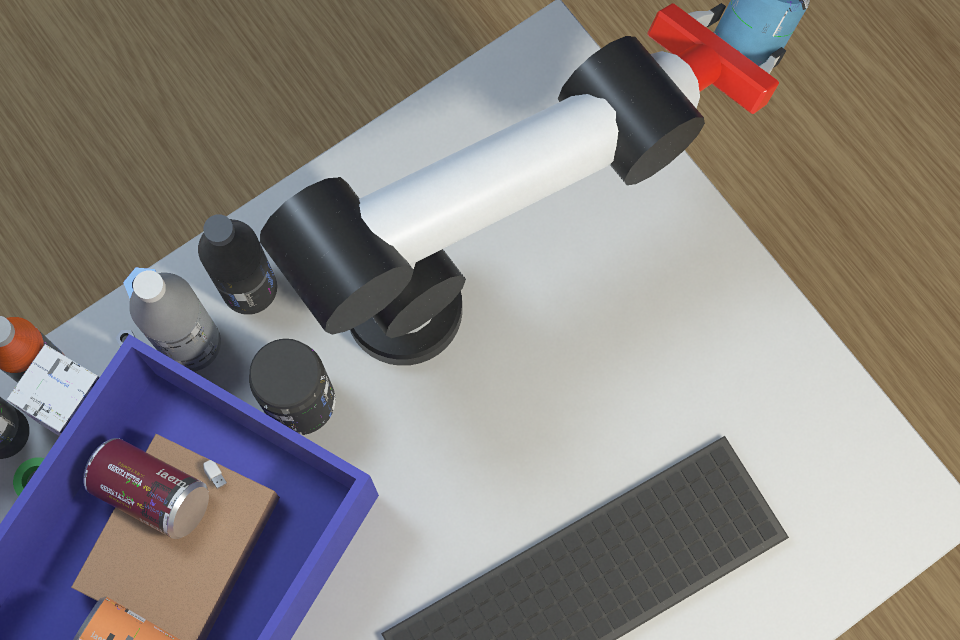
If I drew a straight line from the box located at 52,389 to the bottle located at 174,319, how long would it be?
0.16 m.
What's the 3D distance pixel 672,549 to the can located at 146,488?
0.56 m.
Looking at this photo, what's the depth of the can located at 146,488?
1.53 m.
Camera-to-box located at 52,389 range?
1.55 m.
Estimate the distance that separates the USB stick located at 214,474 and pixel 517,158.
0.48 m.
